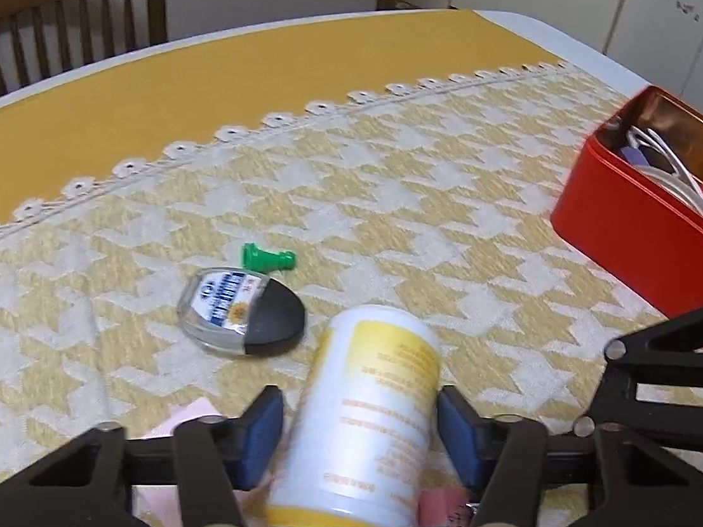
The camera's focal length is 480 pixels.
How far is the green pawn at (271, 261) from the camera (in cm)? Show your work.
Physical span ~ 2.7 cm
Edge pixels: (241, 255), (296, 266)
Span in pixels = sqrt((296 - 241)**2 + (266 - 255)**2) = 56 px
Depth = focal length * physical span / span in pixels = 480 * 2.7 / 56 = 23.1 cm
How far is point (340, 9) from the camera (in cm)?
119.7
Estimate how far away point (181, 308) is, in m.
0.187
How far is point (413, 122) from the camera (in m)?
0.327
